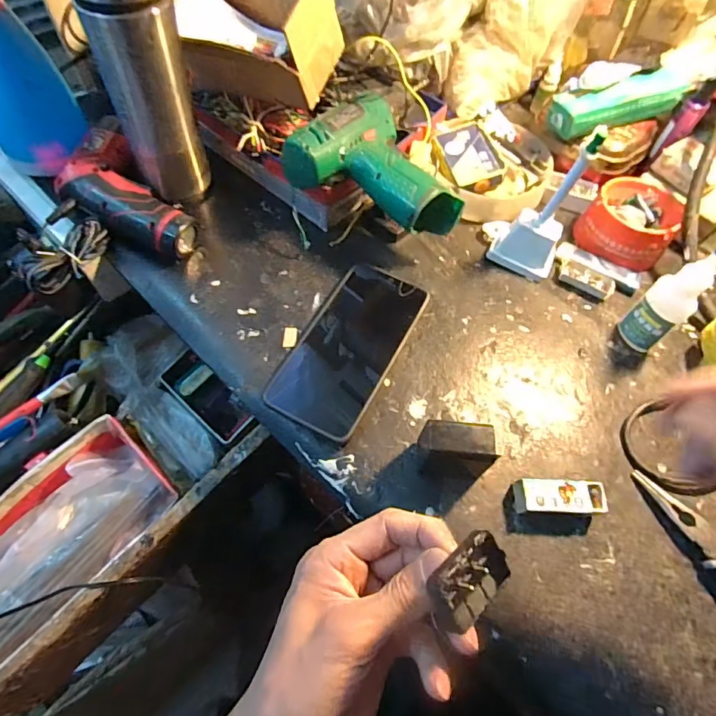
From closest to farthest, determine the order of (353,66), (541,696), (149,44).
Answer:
(541,696)
(149,44)
(353,66)

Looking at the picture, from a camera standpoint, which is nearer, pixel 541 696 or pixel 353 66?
pixel 541 696

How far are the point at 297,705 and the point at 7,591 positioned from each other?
31.6cm

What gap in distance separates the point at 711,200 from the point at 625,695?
458 millimetres

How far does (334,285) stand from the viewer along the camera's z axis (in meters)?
0.429

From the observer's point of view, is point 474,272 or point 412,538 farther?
point 474,272

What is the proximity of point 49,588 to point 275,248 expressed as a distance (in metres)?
0.359

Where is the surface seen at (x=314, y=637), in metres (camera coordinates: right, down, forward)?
(-0.022, 0.140, 0.238)

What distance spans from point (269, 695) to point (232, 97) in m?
0.504

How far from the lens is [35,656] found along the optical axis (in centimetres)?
37.6

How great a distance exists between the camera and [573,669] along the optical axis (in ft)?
0.985

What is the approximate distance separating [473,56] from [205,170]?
30.9cm

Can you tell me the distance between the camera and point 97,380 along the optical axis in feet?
1.647

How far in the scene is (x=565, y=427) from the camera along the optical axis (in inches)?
14.86

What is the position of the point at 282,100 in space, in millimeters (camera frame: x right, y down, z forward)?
(-74, -251, 456)

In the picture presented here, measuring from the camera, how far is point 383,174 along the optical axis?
15.79 inches

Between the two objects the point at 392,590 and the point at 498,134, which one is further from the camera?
the point at 498,134

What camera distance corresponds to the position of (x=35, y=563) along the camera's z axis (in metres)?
0.404

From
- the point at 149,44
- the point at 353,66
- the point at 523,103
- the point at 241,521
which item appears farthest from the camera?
the point at 241,521

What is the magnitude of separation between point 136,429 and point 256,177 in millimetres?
289

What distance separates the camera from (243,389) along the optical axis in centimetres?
38.2

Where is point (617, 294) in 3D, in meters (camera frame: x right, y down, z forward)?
(0.249, -0.061, 0.457)

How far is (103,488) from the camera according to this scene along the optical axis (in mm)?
446
